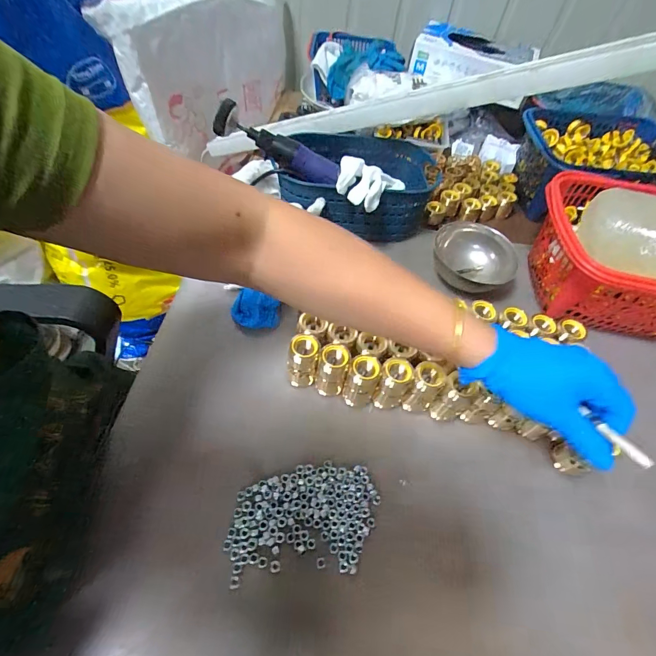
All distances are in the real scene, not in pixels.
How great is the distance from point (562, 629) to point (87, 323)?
0.532 metres

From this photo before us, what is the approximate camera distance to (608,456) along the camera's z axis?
11.43 inches

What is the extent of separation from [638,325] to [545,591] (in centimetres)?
32.1

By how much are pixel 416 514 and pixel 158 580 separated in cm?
23.4

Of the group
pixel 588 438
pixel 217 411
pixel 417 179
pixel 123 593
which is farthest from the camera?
pixel 417 179

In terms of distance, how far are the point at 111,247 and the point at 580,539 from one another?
45.2 centimetres

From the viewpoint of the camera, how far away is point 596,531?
1.149 feet

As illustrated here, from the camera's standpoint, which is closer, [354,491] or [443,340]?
[443,340]

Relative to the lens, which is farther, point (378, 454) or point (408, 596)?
point (378, 454)

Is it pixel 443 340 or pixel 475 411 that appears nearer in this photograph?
pixel 443 340

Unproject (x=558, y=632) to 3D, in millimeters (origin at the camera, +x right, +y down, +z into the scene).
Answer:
(182, 240, 298)

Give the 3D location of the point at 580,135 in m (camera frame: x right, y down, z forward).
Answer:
(0.413, -0.315, 0.616)

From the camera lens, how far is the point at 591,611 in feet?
1.015

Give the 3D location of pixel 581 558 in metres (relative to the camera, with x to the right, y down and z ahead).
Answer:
(0.225, 0.204, 0.334)

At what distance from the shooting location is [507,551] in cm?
32.7

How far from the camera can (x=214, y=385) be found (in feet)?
1.352

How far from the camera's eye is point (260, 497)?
1.103 feet

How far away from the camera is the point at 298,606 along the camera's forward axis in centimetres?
31.7

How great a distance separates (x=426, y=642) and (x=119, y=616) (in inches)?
9.91

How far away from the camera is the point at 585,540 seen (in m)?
0.344

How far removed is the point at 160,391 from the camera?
39.8cm

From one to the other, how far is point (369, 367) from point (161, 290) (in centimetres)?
63.5

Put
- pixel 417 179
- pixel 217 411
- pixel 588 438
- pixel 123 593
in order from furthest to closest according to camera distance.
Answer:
pixel 417 179 > pixel 217 411 > pixel 123 593 > pixel 588 438
